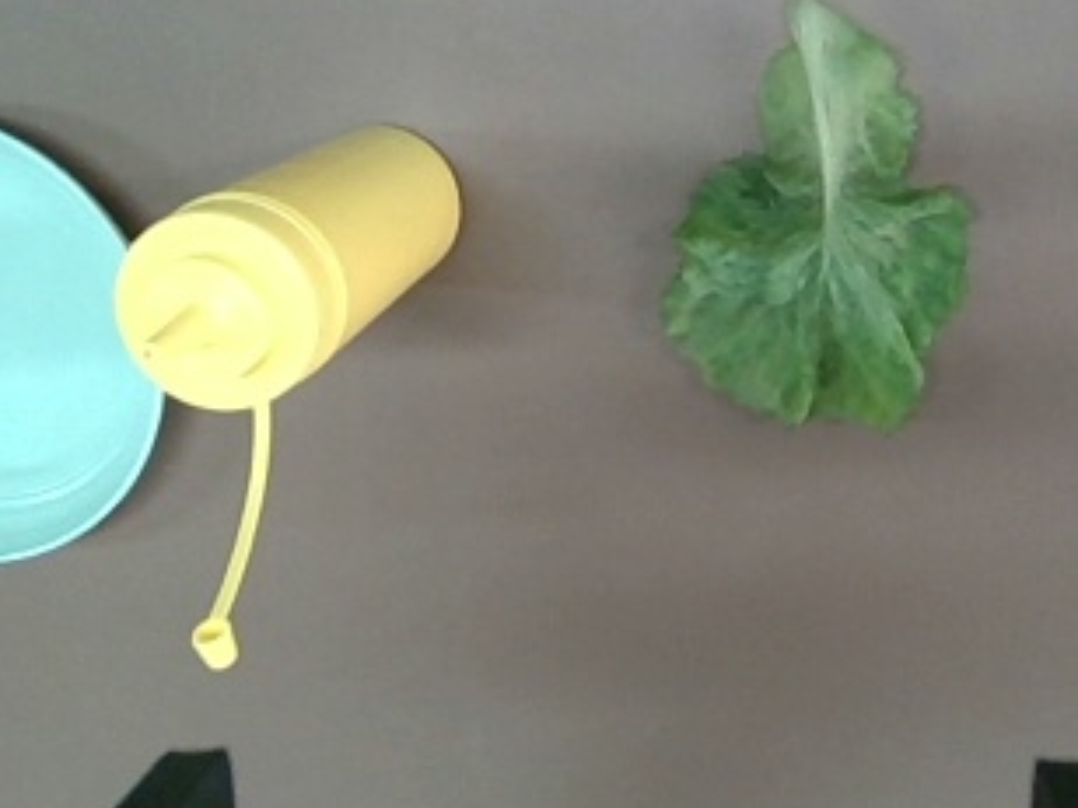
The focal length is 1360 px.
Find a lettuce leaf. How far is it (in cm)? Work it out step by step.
Location: (817, 285)
Edge pixels: (752, 406), (907, 96)
Apparent span = sqrt((907 - 752)^2 + (406 - 96)^2) = 347 px
Physical span ≈ 14.1 cm
Depth = focal length * physical span / apparent span = 1360 * 14.1 / 347 = 55.3 cm
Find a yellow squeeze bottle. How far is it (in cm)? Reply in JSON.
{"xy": [257, 278], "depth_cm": 39.2}
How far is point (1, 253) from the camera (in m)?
0.57
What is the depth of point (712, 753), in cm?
61.4
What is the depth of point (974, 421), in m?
0.56
